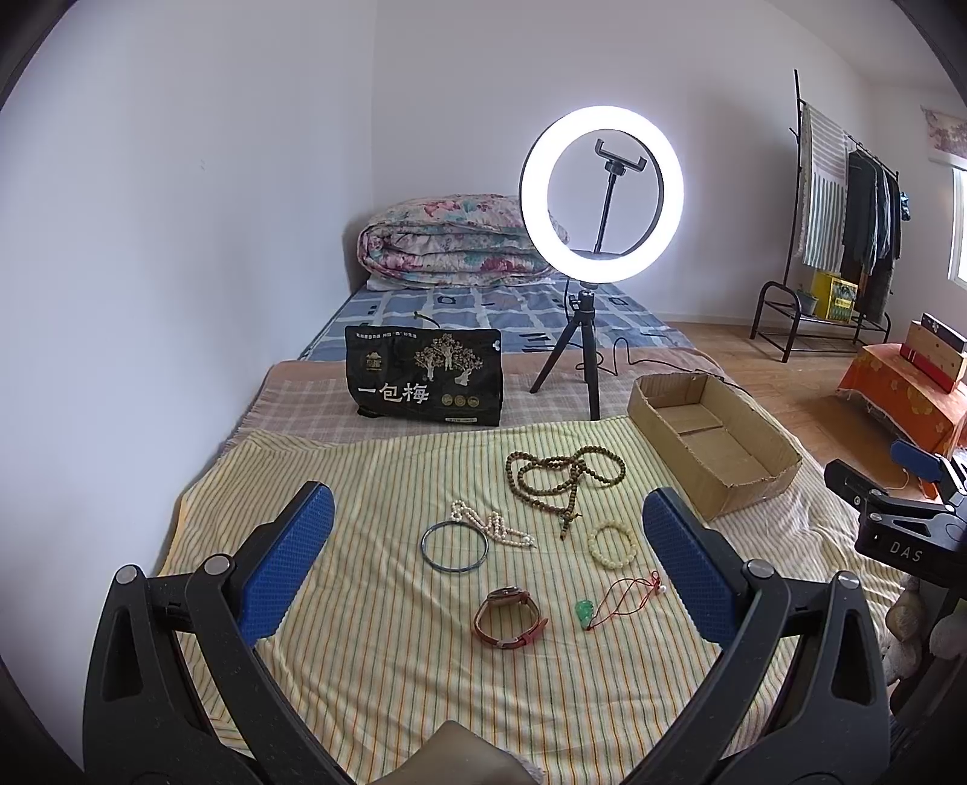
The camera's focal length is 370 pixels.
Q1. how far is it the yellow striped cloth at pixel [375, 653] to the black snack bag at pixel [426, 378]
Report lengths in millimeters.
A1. 378 mm

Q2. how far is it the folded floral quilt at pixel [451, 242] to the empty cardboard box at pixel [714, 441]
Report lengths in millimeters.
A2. 1051 mm

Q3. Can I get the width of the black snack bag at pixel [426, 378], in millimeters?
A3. 137 mm

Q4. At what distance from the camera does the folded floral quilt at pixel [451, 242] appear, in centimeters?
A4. 123.5 cm

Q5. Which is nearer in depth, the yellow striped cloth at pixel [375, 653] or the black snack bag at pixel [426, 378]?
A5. the yellow striped cloth

